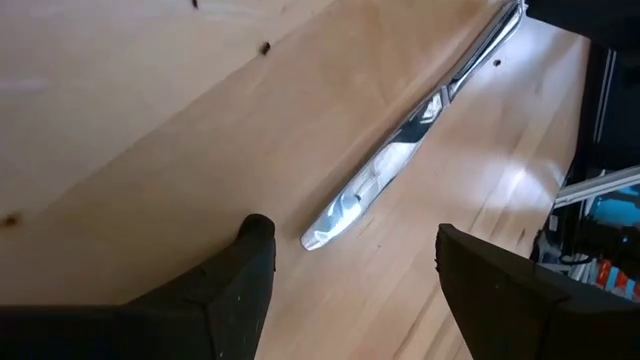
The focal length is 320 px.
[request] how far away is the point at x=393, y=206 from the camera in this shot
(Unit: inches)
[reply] 6.3 inches
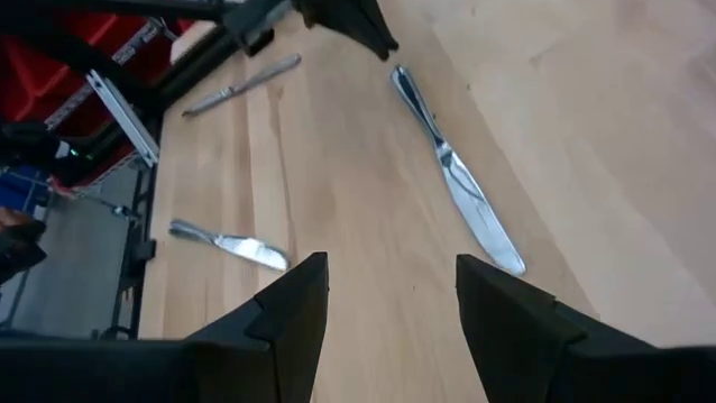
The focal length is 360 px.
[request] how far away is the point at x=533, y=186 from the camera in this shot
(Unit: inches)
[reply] 9.0 inches
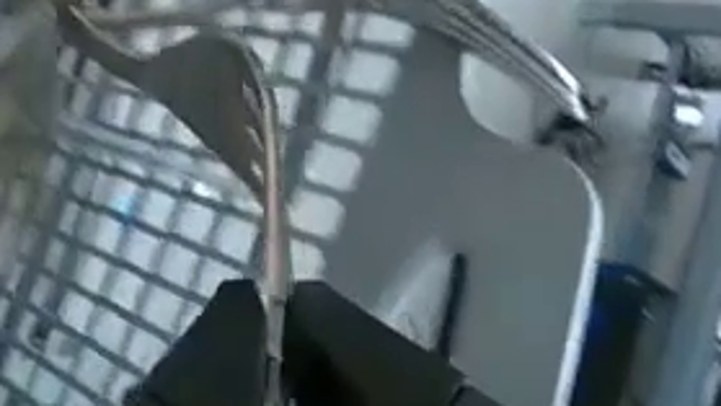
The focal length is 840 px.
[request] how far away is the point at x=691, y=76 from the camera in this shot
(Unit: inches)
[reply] 102.4 inches
